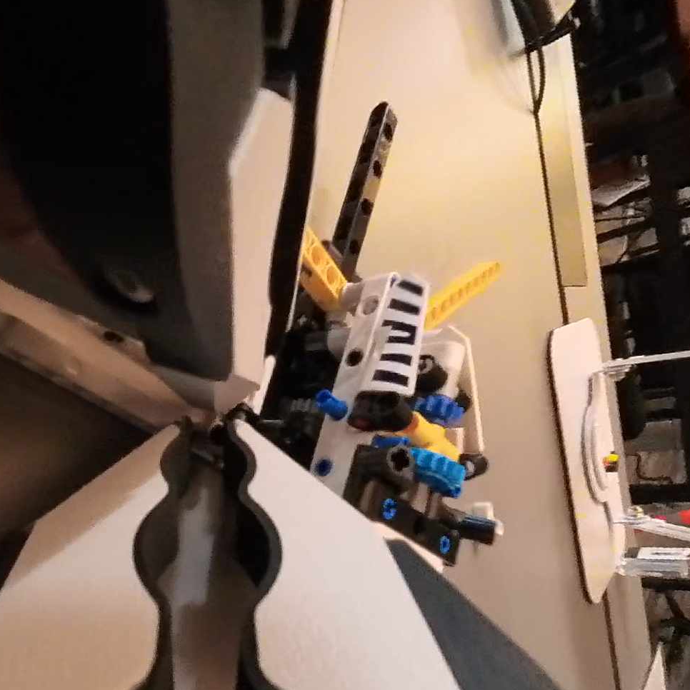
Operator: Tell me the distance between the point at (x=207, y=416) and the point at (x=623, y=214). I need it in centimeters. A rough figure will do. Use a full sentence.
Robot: The point at (x=207, y=416) and the point at (x=623, y=214) are 475 cm apart.
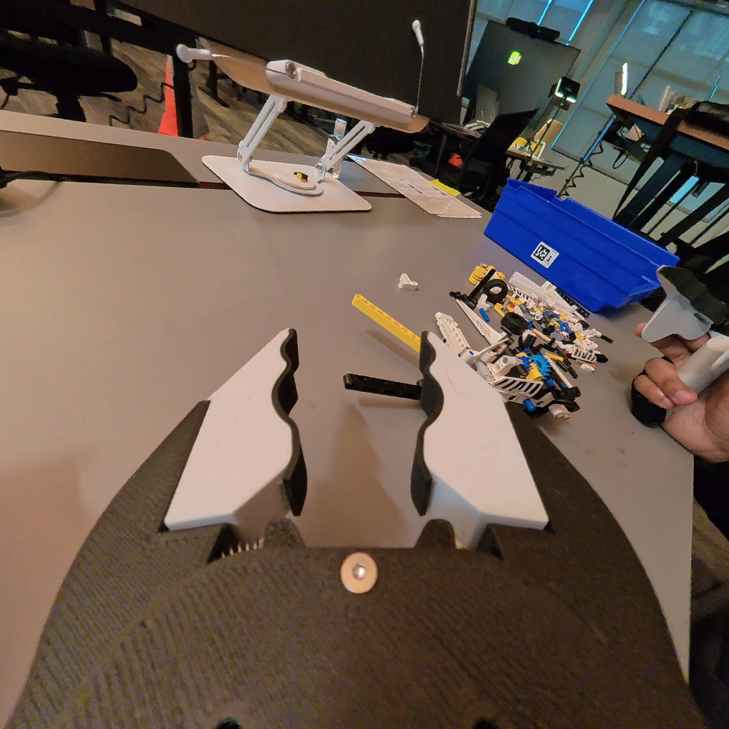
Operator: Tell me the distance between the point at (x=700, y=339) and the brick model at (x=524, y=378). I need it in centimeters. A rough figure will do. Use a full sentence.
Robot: The point at (x=700, y=339) and the brick model at (x=524, y=378) are 23 cm apart.
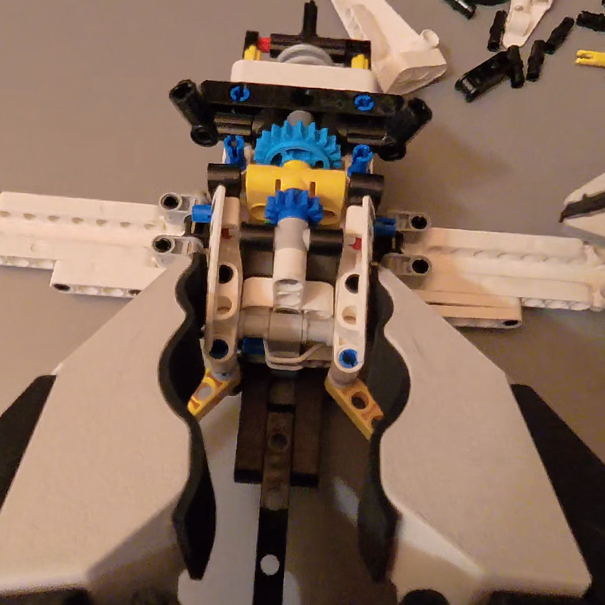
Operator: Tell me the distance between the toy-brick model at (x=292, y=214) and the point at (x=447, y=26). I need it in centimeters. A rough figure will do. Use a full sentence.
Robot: The toy-brick model at (x=292, y=214) and the point at (x=447, y=26) are 14 cm apart.
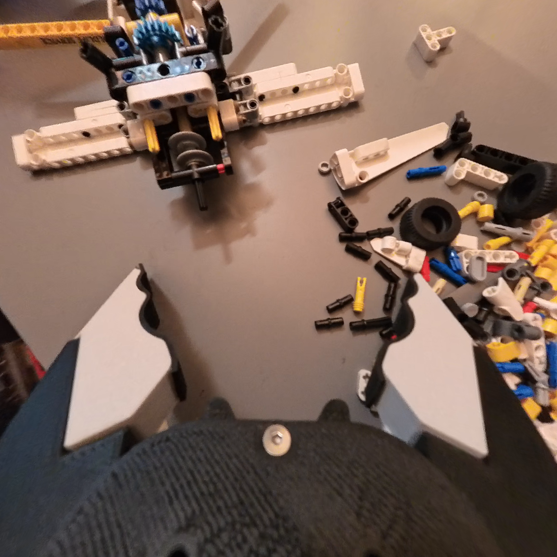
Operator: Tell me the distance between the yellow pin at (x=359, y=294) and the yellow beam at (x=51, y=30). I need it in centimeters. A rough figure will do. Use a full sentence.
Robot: The yellow pin at (x=359, y=294) and the yellow beam at (x=51, y=30) are 24 cm apart.
